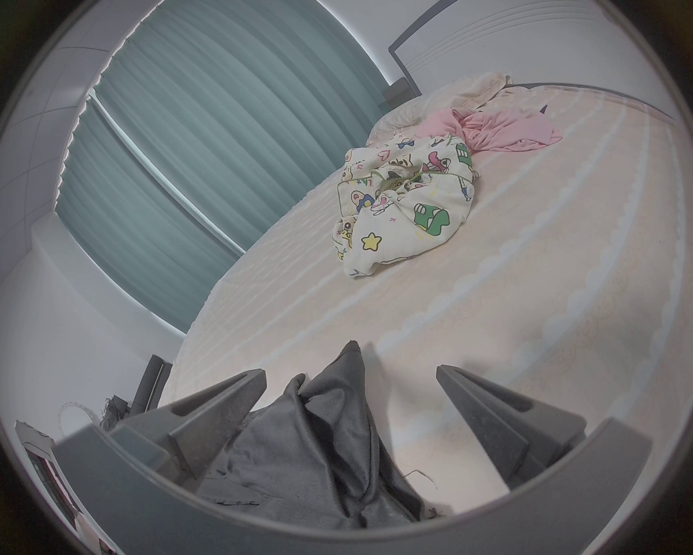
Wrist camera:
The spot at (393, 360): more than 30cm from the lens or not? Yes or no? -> no
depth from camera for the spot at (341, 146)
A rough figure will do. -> 125cm
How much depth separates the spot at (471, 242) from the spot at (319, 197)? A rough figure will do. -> 60cm
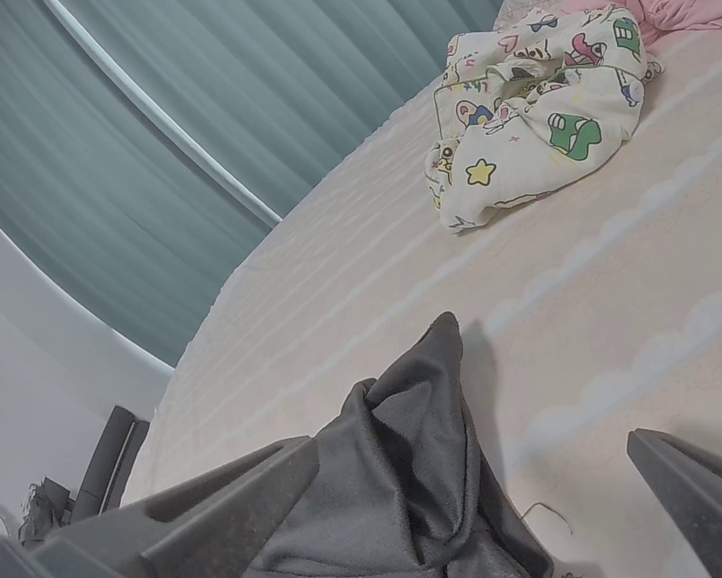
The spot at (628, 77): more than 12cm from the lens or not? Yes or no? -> yes
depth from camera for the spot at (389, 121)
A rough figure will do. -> 102cm
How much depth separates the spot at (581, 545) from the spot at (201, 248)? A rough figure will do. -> 184cm
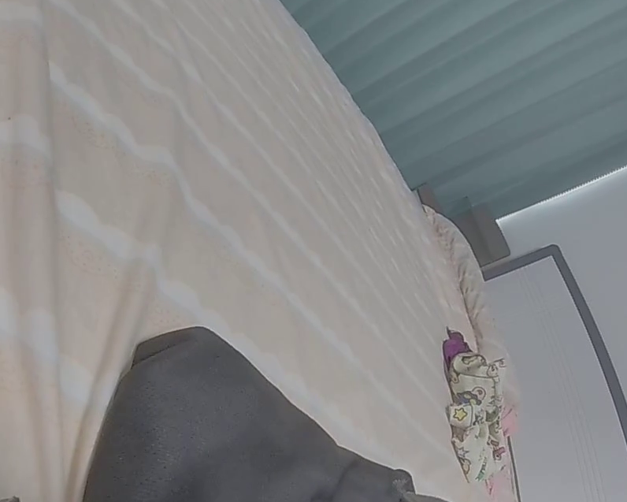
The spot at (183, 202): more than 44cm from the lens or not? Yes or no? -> no
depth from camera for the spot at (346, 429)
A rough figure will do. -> 33cm
